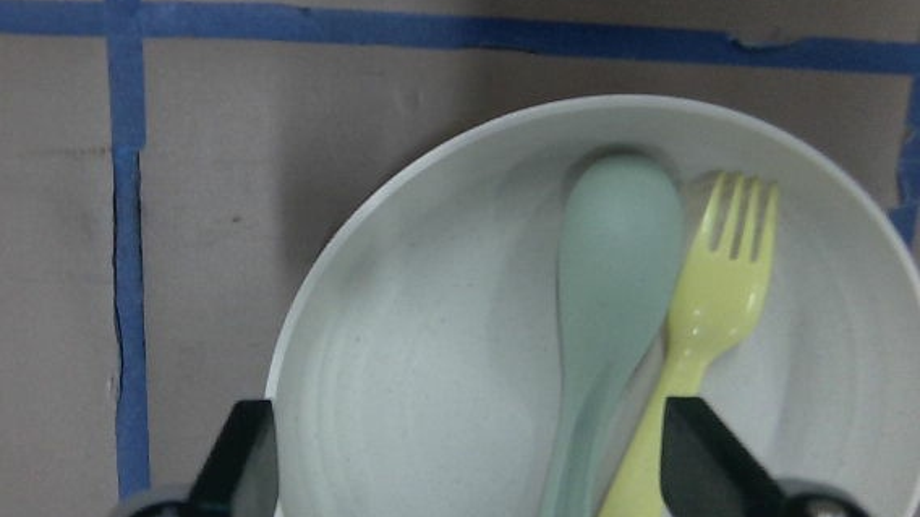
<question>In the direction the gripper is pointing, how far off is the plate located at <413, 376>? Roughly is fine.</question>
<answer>About 3 in, forward only.</answer>
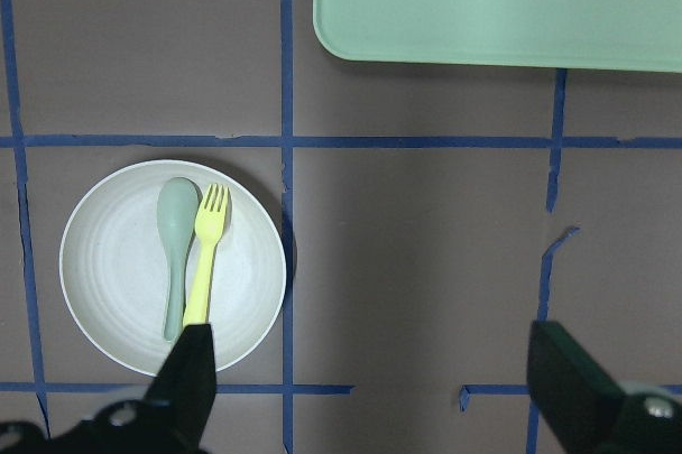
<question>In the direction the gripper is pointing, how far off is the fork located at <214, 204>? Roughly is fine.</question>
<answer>About 12 in, forward only.</answer>
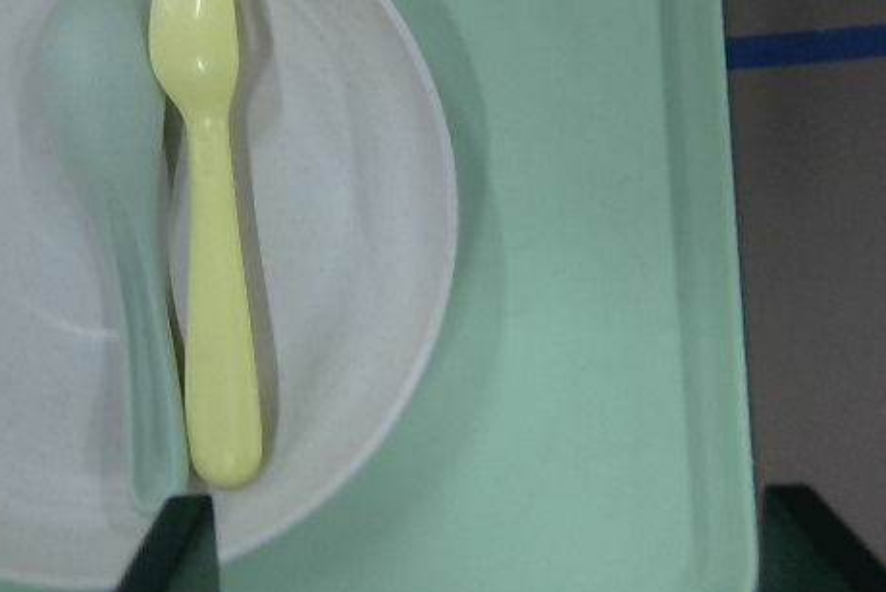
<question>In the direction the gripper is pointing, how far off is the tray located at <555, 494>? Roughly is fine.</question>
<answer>About 4 in, forward only.</answer>
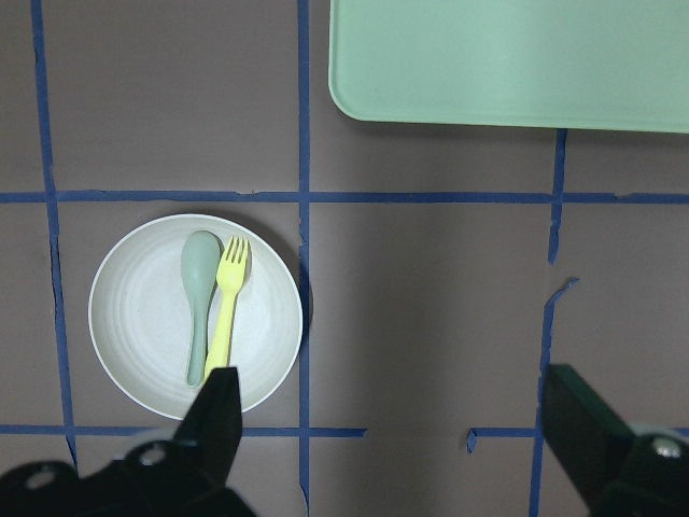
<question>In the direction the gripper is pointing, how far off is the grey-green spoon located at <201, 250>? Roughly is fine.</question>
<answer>About 12 in, forward only.</answer>
